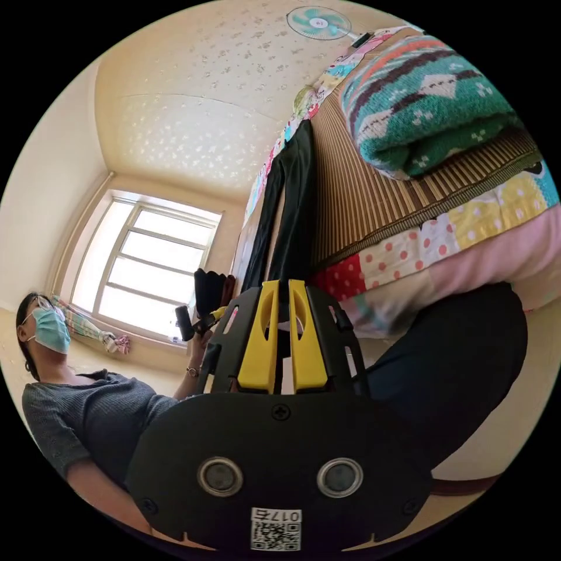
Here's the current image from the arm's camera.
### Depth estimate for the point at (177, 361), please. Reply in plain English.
The point at (177, 361) lies at roughly 155 cm from the camera.

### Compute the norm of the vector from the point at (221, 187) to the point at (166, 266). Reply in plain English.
The estimated distance from the point at (166, 266) to the point at (221, 187) is 128 cm.

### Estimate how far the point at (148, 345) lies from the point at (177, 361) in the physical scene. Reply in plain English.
distance from the point at (177, 361) to the point at (148, 345) is roughly 40 cm

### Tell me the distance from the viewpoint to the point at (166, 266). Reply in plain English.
From the viewpoint of this photo, the point at (166, 266) is 183 cm away.

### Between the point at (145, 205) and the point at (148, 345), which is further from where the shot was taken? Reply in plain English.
Between the point at (148, 345) and the point at (145, 205), the greater distance from the camera belongs to the point at (145, 205).

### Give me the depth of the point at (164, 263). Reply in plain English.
The camera sees the point at (164, 263) at a depth of 183 cm.

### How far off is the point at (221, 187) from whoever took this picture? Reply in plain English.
The distance between the lens and the point at (221, 187) is 187 cm.

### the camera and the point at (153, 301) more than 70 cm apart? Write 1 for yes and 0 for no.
1

